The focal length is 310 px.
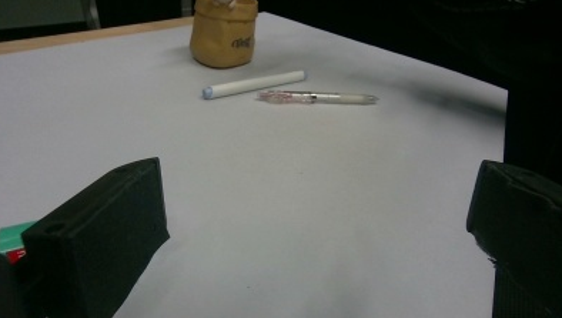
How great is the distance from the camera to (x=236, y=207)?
0.697 feet

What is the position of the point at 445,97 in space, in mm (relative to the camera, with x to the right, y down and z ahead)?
(234, -87, 434)

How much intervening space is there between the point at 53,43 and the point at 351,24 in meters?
0.927

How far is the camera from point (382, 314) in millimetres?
165

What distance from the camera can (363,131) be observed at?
321mm

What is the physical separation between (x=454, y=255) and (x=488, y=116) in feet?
0.926

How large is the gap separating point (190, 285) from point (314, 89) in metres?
0.291

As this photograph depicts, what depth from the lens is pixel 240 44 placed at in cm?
39.2

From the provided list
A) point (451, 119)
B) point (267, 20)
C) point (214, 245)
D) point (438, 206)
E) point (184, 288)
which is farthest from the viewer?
point (267, 20)

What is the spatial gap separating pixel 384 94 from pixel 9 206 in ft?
1.286

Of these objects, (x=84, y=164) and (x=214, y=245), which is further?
(x=84, y=164)

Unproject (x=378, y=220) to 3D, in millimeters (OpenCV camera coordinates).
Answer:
(70, 44, 222)

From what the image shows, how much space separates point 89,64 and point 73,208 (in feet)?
1.182

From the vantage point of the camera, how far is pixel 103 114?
10.92 inches

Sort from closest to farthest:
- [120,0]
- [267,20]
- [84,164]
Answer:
[84,164]
[267,20]
[120,0]

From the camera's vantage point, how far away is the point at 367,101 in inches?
14.90

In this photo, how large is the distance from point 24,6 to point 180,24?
131.8cm

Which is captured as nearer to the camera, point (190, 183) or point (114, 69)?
point (190, 183)

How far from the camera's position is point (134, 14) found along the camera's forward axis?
2.231 metres

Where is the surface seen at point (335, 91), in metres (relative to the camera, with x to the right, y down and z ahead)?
(0.070, -0.086, 0.396)

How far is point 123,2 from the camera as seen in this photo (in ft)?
6.971

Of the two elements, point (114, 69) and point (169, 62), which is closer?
point (114, 69)

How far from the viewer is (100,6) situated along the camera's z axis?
79.80 inches
